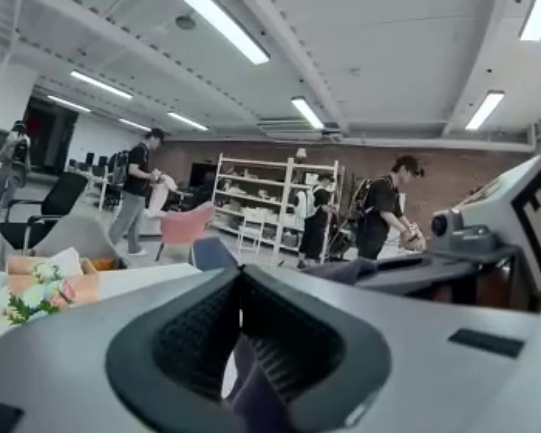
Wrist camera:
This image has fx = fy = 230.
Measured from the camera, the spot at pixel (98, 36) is 2.06 m away.
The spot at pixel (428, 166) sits 4.18 m from the camera.
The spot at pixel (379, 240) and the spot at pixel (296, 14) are 2.41 m apart.
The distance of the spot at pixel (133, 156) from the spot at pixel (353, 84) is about 3.14 m.
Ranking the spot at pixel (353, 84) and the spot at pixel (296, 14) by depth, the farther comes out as the spot at pixel (353, 84).
